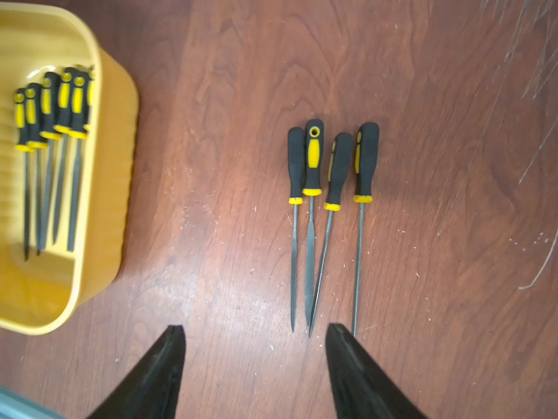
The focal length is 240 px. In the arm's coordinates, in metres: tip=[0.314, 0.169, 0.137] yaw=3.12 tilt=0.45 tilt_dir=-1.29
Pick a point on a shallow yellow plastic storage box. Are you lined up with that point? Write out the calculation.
Shallow yellow plastic storage box: pixel (1, 42)
Going straight down, the gripper lands at: (277, 259)
Offset right in the image ≈ -0.259 m
Offset up in the image ≈ 0.187 m
Image right, in the arm's axes = (cos(yaw), sin(yaw)) = (cos(3.12), sin(3.12)) = (-1.000, 0.022)
Image up, in the arm's axes = (-sin(yaw), cos(yaw)) = (-0.022, -1.000)
Move = offset right × image right + offset up × image up = -0.259 × (-1.000, 0.022) + 0.187 × (-0.022, -1.000) = (0.255, -0.193) m
New position = tip + move = (0.314, 0.169) + (0.255, -0.193) = (0.569, -0.024) m
Length of the move = √(0.255² + (-0.193)²) = 0.320 m
Lined up (within 0.02 m)? 0.320 ≥ 0.02, so no
